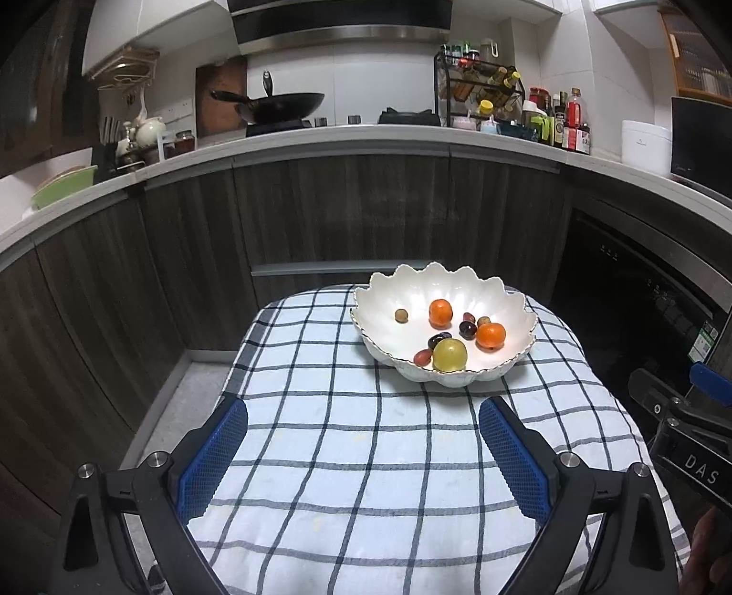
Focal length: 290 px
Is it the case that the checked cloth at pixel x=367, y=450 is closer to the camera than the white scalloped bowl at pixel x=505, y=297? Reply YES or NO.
YES
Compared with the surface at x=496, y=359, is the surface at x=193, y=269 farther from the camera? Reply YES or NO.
YES
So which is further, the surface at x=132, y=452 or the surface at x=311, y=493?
The surface at x=132, y=452
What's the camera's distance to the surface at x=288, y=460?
Approximately 27.4 centimeters
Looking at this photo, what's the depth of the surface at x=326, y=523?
Approximately 21.1 centimeters
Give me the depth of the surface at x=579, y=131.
Approximately 63.5 centimeters
